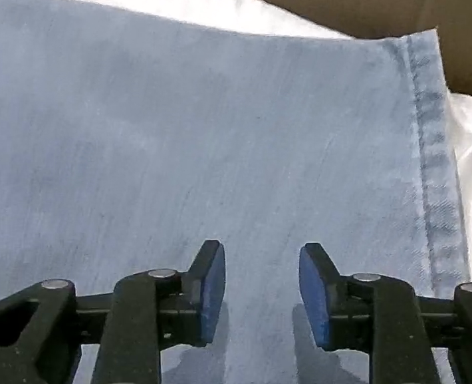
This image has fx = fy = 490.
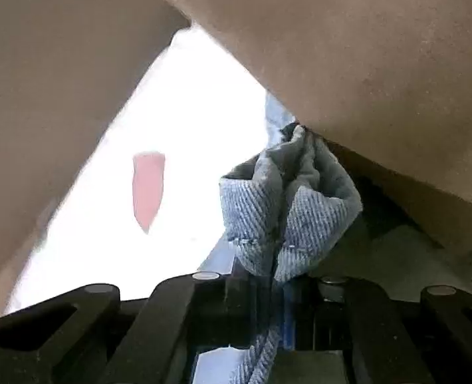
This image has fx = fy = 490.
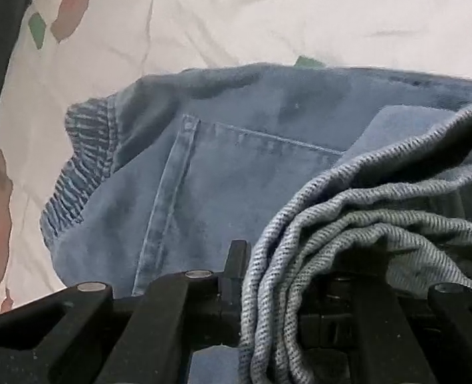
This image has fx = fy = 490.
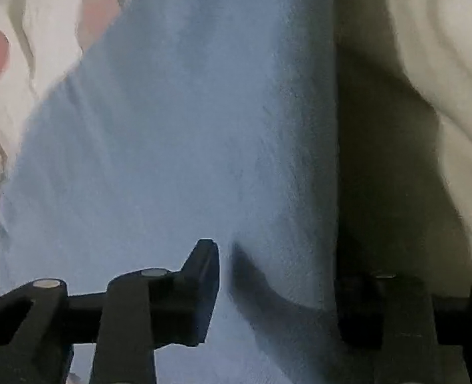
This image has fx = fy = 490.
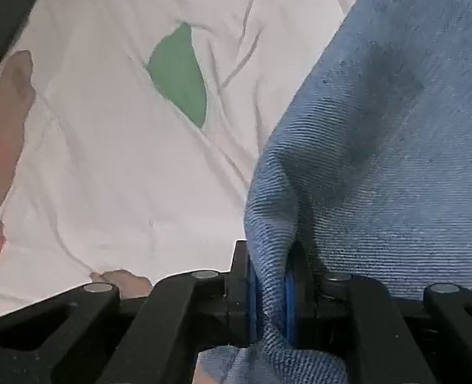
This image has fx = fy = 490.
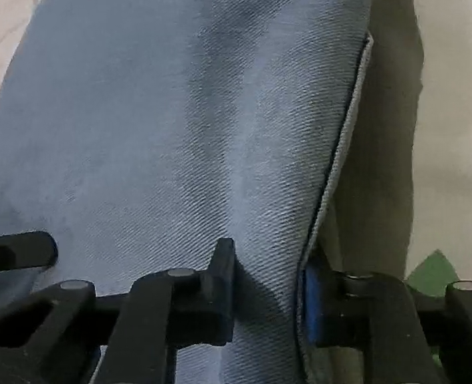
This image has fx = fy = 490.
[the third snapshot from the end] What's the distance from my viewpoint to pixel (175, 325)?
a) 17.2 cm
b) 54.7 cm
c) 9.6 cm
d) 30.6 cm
c
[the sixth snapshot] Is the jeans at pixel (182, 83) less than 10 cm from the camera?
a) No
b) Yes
a
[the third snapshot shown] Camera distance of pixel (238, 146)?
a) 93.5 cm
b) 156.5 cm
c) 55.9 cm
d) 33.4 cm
d
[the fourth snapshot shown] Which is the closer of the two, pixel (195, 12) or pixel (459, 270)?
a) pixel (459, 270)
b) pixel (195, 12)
a
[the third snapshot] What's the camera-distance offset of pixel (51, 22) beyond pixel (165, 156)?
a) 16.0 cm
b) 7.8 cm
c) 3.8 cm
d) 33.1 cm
a
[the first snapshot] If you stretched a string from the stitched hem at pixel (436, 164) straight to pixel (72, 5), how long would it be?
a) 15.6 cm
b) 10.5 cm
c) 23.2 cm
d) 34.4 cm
c
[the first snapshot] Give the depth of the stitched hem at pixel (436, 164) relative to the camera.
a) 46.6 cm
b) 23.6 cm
b
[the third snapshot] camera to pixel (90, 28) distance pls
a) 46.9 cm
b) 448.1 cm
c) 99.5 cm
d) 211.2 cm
a
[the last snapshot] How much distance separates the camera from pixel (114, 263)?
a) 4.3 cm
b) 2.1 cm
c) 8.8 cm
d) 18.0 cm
d
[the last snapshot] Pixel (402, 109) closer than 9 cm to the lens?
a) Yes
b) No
b
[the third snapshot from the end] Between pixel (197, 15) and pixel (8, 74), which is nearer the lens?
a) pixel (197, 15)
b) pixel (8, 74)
a
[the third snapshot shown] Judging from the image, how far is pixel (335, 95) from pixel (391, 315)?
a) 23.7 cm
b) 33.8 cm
a
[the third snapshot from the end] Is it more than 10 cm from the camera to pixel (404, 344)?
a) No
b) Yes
a
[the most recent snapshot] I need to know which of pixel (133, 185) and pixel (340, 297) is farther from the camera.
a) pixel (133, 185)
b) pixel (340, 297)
a
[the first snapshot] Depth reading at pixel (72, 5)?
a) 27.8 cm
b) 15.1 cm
a
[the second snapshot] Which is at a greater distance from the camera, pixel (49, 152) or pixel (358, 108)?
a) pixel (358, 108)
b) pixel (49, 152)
b
